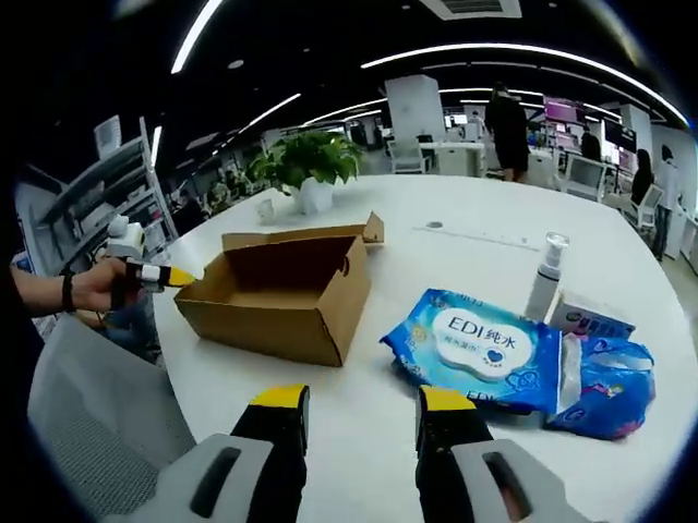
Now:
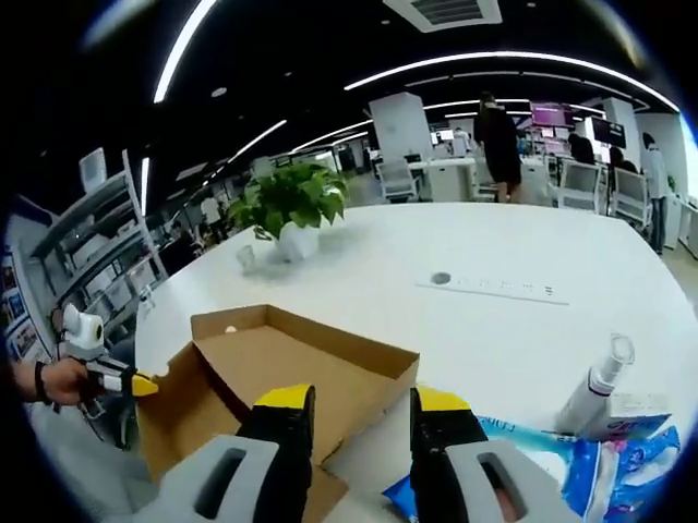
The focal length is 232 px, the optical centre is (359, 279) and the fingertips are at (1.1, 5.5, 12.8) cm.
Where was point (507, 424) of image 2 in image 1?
[476, 300]
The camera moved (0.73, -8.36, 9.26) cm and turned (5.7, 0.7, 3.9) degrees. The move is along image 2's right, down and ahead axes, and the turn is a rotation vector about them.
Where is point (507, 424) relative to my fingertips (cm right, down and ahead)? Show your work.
Same point in image 1: (476, 300)
Lens distortion: too large to triangulate
Depth ≈ 14.0 cm
Right of the camera ≈ 12.8 cm
Down from the camera ≈ 12.5 cm
From the fingertips = (right, down, depth) - fingertips = (12.8, 12.5, 14.0) - (1.1, 5.5, 12.8) = (11.7, 7.0, 1.2) cm
Would closing now pinch that exact spot? no
